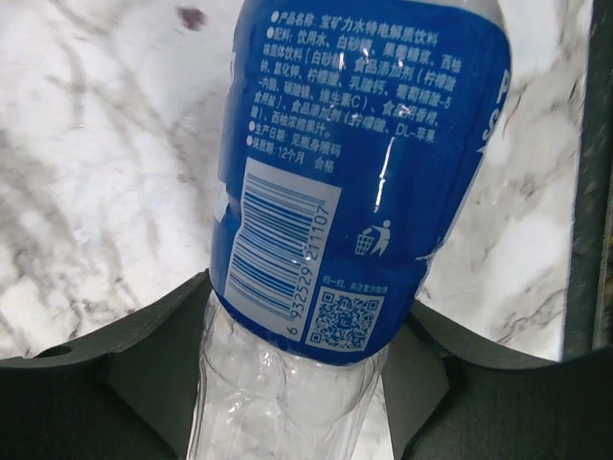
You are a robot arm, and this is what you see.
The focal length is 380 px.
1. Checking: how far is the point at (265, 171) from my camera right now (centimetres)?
Somewhere near 7.8 centimetres.
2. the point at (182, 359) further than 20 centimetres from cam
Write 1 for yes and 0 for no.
0
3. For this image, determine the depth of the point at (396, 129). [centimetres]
About 6.9 centimetres.
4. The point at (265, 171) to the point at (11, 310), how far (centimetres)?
That's roughly 18.6 centimetres.
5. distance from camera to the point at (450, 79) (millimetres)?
The point at (450, 79) sits about 66 millimetres away.
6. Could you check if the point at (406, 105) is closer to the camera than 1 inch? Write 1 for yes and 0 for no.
0
